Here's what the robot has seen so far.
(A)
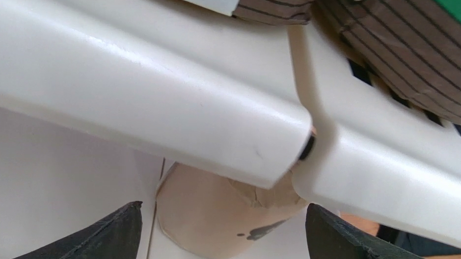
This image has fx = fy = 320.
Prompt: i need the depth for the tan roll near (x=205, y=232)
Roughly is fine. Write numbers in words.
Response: Twenty-five centimetres.

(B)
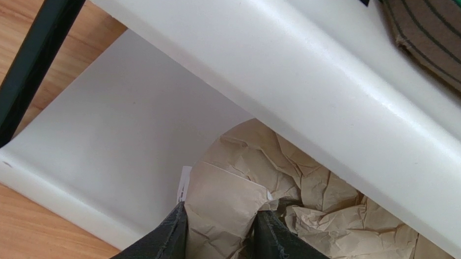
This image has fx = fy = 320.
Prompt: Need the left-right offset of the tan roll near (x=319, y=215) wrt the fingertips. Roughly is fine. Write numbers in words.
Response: Right: four centimetres.

